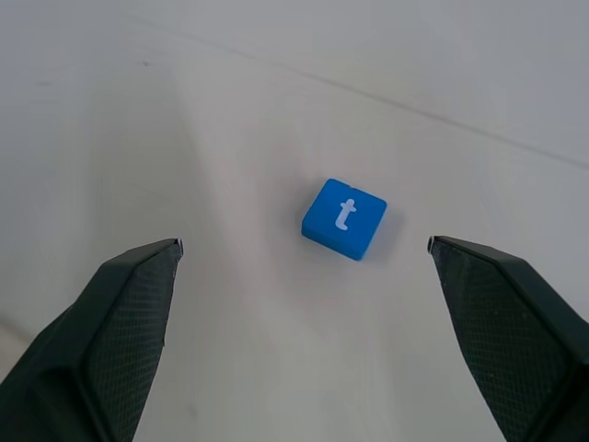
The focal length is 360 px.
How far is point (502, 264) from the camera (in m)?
0.073
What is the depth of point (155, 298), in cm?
8.2
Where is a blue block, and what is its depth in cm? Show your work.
Location: (342, 220)
Endpoints: (312, 203), (374, 232)
Size in pixels = sqrt((374 - 312)**2 + (232 - 203)**2) = 68 px
Actual size ~ 3.3 cm
Distance = focal length * actual size / size in pixels = 360 * 3.3 / 68 = 17.5 cm
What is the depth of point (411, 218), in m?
0.183
